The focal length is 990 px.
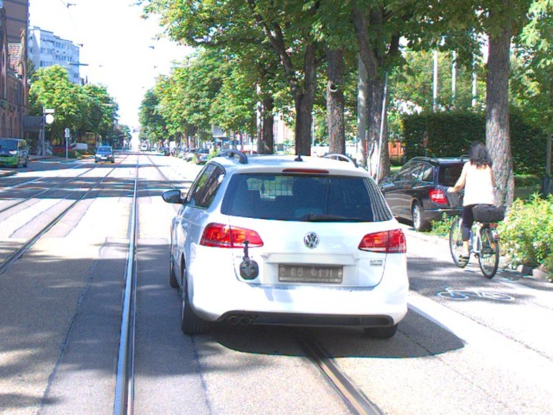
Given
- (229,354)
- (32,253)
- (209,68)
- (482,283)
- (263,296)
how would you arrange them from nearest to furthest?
(263,296)
(229,354)
(482,283)
(32,253)
(209,68)

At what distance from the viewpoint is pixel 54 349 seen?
7.26 meters

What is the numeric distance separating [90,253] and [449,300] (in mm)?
5138

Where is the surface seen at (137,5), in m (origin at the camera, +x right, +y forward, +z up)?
(-6.62, 46.46, 9.19)

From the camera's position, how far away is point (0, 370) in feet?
21.3

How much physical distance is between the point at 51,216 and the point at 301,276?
46.0 feet

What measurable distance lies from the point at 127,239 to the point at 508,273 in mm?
5819

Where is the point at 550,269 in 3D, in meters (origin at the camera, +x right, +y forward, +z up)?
(3.71, 14.00, -0.78)

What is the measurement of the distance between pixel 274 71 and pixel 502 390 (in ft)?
134

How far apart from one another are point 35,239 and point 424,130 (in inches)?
990

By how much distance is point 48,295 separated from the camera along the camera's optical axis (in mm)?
9661

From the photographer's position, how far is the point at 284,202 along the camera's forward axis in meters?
6.90

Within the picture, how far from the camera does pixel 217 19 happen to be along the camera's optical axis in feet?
138

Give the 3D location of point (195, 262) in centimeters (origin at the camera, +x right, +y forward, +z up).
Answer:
(-62, 759, -40)

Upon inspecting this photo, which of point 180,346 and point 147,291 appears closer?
point 180,346

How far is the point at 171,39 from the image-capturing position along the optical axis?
46519 millimetres

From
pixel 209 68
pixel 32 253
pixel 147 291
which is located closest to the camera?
pixel 147 291

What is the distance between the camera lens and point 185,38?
144ft

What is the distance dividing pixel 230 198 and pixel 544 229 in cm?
746

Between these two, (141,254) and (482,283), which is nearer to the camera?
(482,283)

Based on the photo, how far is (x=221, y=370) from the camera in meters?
6.85

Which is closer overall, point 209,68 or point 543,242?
point 543,242

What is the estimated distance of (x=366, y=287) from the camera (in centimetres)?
694
